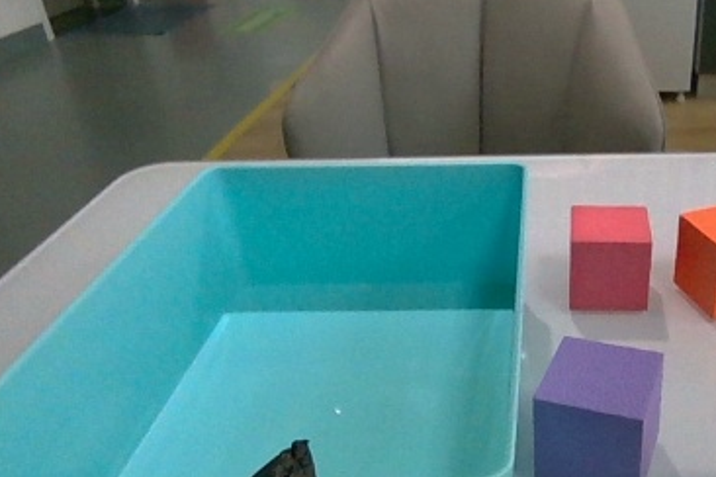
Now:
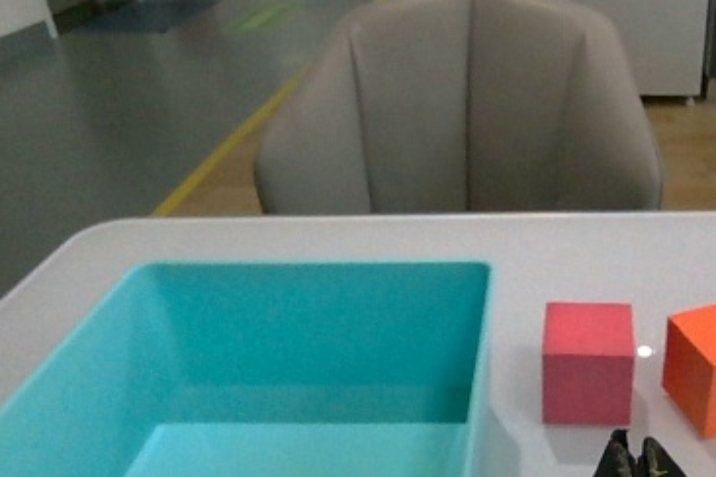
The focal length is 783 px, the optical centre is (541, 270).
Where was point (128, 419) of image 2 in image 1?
[202, 301]
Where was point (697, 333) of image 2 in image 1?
[706, 225]
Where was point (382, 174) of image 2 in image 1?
[400, 131]
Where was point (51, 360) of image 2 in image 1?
[148, 232]
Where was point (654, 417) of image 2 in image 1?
[668, 306]
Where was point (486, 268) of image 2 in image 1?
[520, 169]
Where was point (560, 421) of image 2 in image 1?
[585, 307]
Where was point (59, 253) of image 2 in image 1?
[110, 190]
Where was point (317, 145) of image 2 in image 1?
[342, 102]
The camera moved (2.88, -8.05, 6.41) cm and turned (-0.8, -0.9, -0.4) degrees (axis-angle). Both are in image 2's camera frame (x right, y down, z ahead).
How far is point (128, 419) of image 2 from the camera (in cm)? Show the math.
Match in image 1: (202, 301)
Lens distortion: small
Without the rotation = (202, 301) rotated by (0.8, 0.9, 0.4) degrees = (216, 288)
Disparity in y = 288 - 419 = -131 px
Pixels from centre = 288 - 270 = 18 px
Depth = (focal length × move down - pixels from centre × move ahead) / disparity = (783 × (-8.05) - 18 × 6.41) / (-131) = (-6303.15 - 115.38) / (-131) = -6418.53 / (-131) = 49.0 cm
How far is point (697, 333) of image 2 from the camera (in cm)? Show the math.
Match in image 1: (706, 225)
Lens distortion: small
Without the rotation = (706, 225) rotated by (0.8, 0.9, 0.4) degrees = (719, 215)
Disparity in y = 215 - 333 = -118 px
Pixels from centre = 215 - 270 = -55 px
Depth = (focal length × move down - pixels from centre × move ahead) / disparity = (783 × (-8.05) - (-55) × 6.41) / (-118) = (-6303.15 - (-352.55)) / (-118) = -5950.6 / (-118) = 50.4 cm
